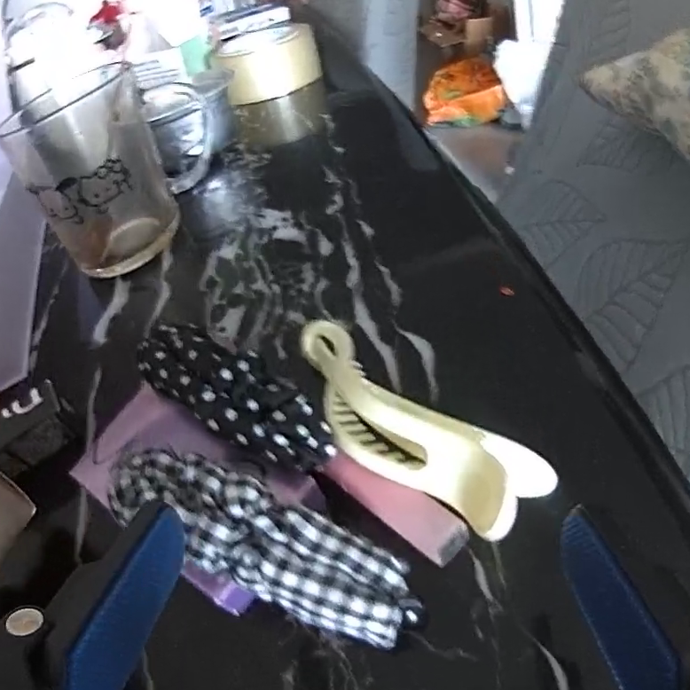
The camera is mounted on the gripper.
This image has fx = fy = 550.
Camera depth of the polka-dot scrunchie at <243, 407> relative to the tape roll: closer.
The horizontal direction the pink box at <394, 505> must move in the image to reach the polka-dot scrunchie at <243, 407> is left.
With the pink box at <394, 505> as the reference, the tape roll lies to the left in the picture.
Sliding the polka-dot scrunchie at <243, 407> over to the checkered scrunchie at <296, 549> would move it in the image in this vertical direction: down.
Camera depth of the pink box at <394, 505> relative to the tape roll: closer.
